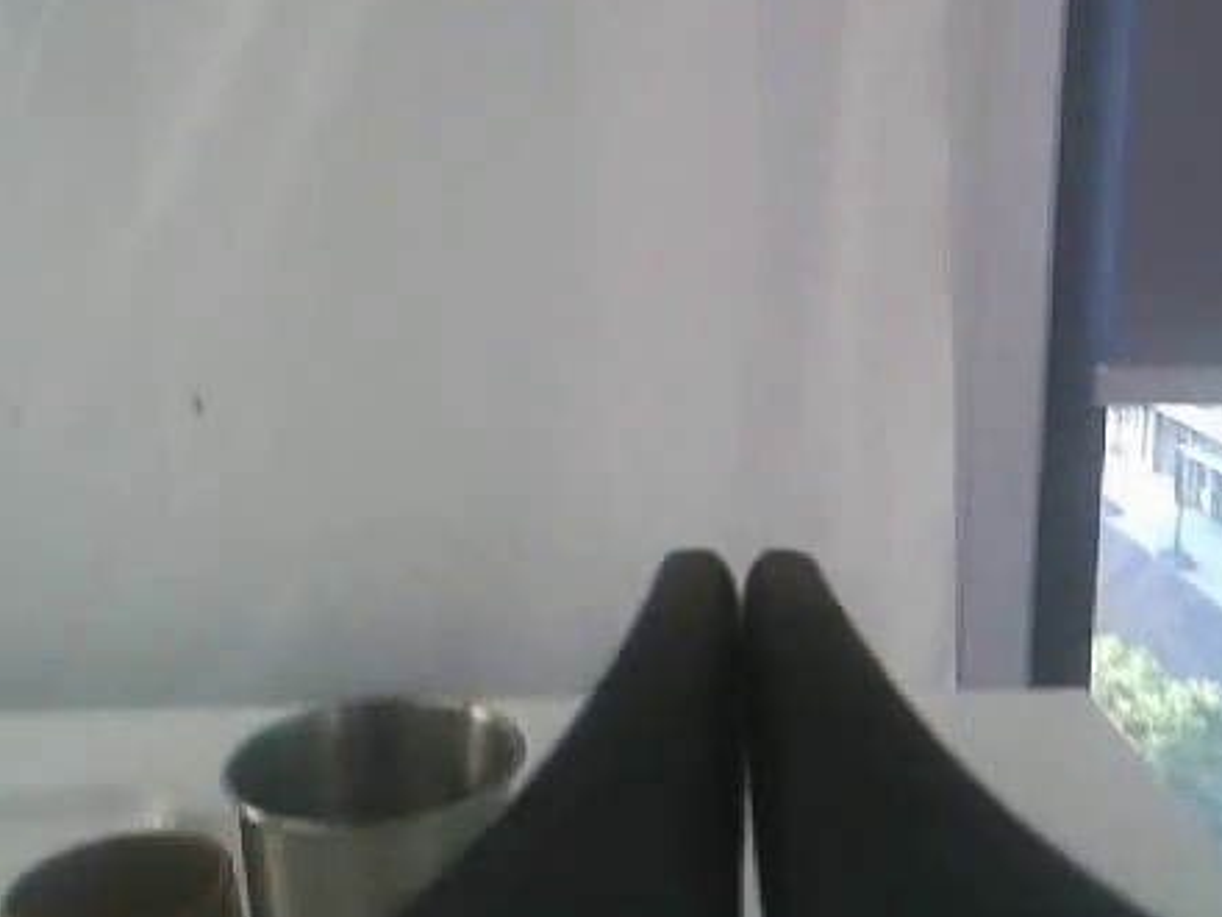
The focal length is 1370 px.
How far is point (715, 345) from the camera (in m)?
0.802
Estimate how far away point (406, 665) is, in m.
0.823
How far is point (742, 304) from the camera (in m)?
0.798
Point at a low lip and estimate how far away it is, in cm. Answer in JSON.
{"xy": [490, 715], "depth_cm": 43.8}
